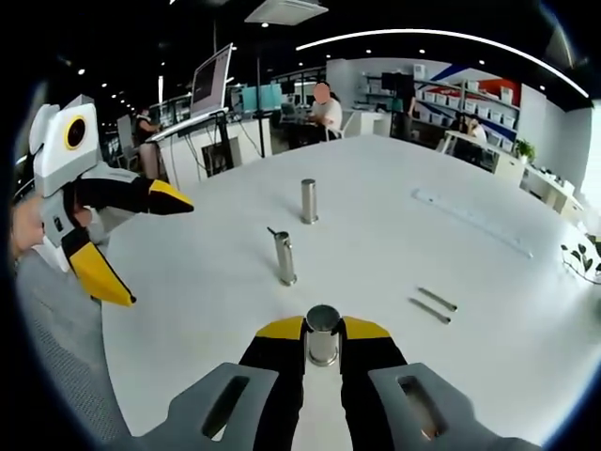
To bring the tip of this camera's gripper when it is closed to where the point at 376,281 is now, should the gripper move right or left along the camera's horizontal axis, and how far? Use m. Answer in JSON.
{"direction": "right", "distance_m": 0.065}

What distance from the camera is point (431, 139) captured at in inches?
150.91

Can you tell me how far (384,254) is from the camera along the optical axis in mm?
239

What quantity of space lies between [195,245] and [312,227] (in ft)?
0.58

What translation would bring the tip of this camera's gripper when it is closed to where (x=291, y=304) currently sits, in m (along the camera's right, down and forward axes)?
(-0.025, 0.012, 0.060)

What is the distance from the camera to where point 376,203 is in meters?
0.34

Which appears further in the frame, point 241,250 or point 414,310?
point 241,250

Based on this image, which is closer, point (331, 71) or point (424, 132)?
point (424, 132)

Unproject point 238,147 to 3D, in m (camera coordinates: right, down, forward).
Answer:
(-0.763, -0.854, 1.834)

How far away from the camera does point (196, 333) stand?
0.15 metres

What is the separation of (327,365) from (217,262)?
178mm

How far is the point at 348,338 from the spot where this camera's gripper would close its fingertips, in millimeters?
50

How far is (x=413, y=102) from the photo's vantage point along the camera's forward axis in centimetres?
296.5

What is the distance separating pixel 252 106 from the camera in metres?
1.50

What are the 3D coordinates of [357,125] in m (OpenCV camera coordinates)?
(0.771, -1.812, 3.071)

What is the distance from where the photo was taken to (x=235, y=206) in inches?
13.58

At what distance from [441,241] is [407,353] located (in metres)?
0.18

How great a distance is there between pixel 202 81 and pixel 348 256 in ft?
2.75

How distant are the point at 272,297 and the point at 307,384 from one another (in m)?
0.10

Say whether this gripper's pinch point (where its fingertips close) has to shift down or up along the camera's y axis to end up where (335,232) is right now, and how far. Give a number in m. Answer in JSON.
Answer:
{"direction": "up", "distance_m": 0.058}

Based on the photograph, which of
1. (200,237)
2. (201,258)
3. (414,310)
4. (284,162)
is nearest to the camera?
(414,310)

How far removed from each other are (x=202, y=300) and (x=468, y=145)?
4069 mm

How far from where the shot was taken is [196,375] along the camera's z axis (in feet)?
0.38

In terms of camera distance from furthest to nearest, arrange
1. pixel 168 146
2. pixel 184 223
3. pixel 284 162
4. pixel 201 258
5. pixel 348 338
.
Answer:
pixel 168 146
pixel 284 162
pixel 184 223
pixel 201 258
pixel 348 338

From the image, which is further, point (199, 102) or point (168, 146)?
point (168, 146)

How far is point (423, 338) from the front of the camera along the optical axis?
145 millimetres

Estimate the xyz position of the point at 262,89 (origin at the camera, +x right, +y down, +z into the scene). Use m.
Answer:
(-0.448, -1.243, 1.411)
